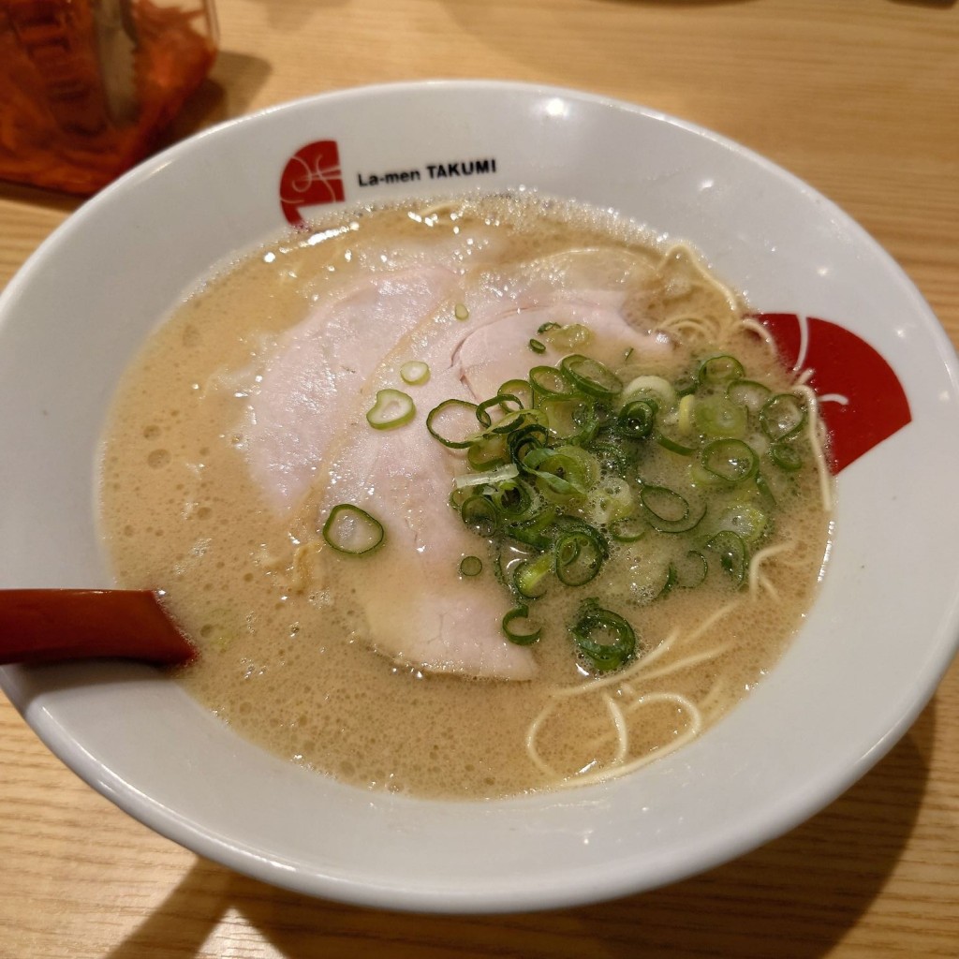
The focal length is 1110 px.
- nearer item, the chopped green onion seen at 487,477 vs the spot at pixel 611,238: the chopped green onion seen at 487,477
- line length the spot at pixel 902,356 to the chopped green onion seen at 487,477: 0.09m
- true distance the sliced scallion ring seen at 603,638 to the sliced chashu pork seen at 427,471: 0.05m
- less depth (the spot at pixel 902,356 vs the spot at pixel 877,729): the spot at pixel 877,729
